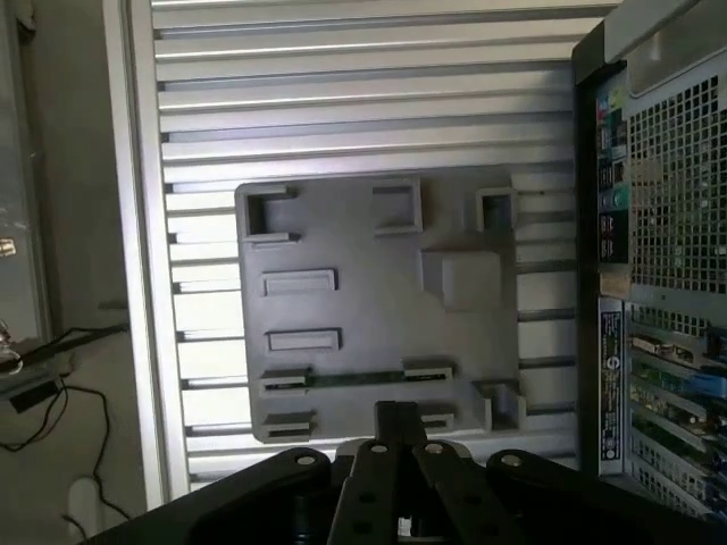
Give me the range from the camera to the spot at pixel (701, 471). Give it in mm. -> Estimated at 265 millimeters.
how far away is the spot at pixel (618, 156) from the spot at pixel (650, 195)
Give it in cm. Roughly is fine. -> That's roughly 4 centimeters.
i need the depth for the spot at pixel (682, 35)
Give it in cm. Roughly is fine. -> Roughly 25 centimeters.
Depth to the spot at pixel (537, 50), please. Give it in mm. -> Around 350 millimeters.
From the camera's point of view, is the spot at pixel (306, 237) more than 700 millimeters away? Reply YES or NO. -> NO
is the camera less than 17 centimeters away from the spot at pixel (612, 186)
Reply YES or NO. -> NO
